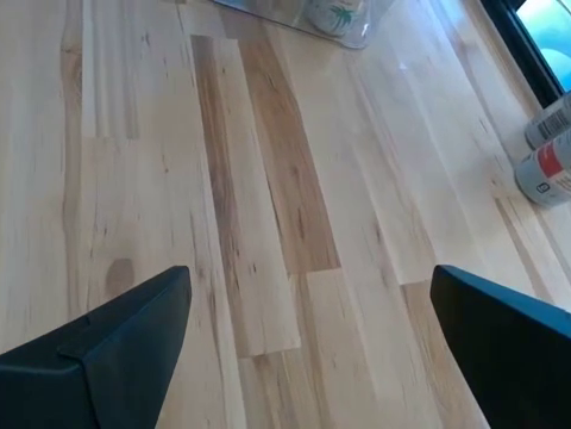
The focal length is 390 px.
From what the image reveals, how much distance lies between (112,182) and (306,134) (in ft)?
0.531

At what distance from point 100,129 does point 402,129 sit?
10.46 inches

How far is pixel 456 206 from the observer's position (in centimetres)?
35.0

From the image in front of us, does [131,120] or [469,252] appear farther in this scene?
[469,252]

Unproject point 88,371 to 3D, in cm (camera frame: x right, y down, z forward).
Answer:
(-3.1, 2.4, 5.9)

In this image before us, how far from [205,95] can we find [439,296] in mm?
270

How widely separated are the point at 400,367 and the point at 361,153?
17.8 centimetres

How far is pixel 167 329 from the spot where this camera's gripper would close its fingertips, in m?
0.043

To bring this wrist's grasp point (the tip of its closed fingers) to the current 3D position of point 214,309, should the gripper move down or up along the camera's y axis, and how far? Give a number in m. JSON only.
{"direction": "down", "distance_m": 0.042}

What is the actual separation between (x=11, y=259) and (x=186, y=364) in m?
0.121

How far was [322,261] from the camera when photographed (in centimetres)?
28.6

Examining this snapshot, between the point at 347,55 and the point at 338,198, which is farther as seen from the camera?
the point at 347,55

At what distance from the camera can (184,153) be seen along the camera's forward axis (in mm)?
291

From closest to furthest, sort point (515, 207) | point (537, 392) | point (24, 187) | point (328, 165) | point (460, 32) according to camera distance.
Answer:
point (537, 392), point (24, 187), point (328, 165), point (515, 207), point (460, 32)

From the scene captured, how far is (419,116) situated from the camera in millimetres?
389

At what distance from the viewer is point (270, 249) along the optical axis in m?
0.278

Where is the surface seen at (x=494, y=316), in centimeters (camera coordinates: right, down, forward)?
(4.3, 2.1, 8.0)

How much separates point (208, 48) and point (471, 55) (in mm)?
320

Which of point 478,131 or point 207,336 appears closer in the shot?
point 207,336

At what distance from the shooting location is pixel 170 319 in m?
0.090

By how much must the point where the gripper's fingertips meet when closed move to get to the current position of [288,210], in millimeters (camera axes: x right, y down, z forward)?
(-7, -22, 187)

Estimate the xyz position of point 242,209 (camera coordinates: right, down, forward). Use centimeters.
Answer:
(-3.2, -0.4, 28.5)

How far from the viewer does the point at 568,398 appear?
0.208 ft

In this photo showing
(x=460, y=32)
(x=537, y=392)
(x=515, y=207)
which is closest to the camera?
(x=537, y=392)

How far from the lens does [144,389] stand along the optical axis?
0.078 metres

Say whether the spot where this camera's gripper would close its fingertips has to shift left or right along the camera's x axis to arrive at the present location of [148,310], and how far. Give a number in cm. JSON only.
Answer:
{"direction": "left", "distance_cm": 3.7}

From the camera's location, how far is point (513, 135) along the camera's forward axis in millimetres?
420
